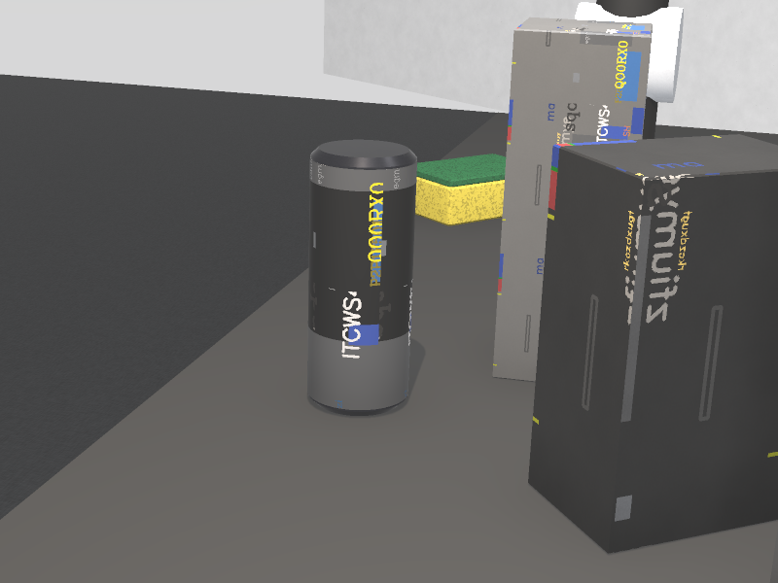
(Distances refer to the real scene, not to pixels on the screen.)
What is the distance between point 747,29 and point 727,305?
4.128 m

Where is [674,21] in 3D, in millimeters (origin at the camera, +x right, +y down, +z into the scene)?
(193, -183, 834)

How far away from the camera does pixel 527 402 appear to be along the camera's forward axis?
0.652 meters

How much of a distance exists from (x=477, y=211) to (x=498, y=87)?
441.8cm

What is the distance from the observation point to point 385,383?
62.3cm

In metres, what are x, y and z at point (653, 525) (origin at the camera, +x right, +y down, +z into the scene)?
(0.109, 0.096, 0.507)

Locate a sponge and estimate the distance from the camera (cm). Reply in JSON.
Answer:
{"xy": [461, 189], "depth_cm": 98.9}

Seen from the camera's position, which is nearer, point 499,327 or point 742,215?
point 742,215

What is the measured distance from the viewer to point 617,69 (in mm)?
620

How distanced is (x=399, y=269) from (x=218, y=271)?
7.866 feet

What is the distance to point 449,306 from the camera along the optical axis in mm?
800

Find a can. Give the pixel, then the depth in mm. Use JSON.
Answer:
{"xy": [360, 275], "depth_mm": 601}

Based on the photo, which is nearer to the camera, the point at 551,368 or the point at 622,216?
the point at 622,216

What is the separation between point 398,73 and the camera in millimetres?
5813

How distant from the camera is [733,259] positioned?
18.98 inches

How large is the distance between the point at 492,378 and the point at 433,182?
347 millimetres

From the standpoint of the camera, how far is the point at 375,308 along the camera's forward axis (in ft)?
1.993

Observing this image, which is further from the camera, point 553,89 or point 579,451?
point 553,89

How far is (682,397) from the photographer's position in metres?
0.493
